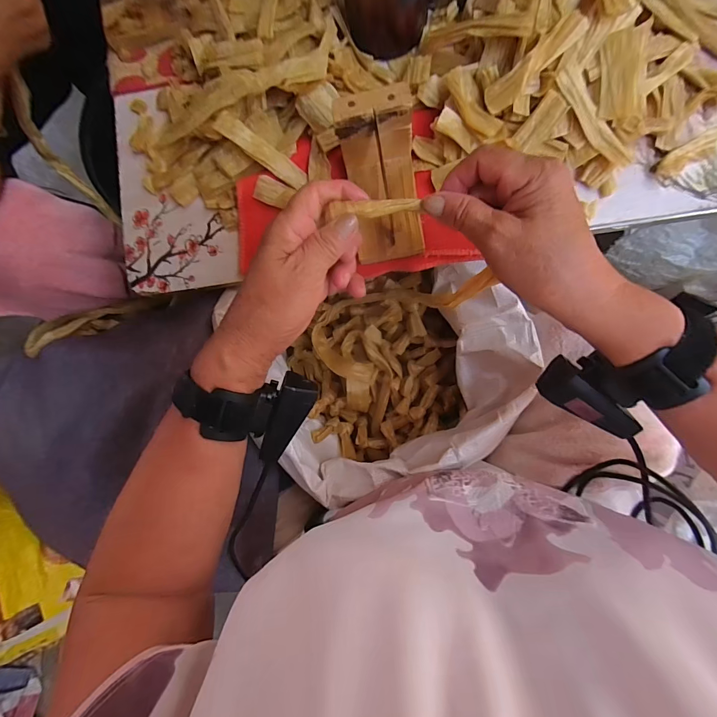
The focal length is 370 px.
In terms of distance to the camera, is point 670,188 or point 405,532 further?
point 670,188

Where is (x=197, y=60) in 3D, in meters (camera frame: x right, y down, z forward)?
(-0.155, -0.287, 0.357)

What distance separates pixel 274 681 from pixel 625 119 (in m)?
0.453

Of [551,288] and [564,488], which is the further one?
[564,488]

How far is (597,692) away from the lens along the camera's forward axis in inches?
5.76

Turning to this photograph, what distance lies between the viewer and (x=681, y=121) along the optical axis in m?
0.314

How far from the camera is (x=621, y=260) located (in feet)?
2.146

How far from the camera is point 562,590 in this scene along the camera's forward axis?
0.191 m

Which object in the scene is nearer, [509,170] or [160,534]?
[509,170]

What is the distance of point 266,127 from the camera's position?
0.352 metres

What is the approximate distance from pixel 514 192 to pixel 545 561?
213mm

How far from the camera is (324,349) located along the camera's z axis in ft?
1.490

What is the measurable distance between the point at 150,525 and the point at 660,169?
484mm

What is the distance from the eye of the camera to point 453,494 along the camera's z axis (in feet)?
0.899

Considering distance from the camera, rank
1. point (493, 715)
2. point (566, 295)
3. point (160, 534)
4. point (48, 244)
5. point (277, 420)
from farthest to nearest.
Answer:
point (48, 244)
point (277, 420)
point (160, 534)
point (566, 295)
point (493, 715)

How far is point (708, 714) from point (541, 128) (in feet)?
1.217

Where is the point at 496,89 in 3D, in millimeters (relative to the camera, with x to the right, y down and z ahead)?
(114, -222, 306)

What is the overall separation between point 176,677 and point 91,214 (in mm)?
560

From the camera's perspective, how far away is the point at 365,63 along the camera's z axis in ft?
1.159

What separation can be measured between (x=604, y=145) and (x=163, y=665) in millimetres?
468

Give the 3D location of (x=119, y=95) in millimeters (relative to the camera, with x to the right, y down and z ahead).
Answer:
(-265, -292, 412)

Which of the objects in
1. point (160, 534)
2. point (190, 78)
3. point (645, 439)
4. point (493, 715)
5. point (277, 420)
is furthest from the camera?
point (190, 78)

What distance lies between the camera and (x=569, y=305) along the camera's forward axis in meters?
0.216
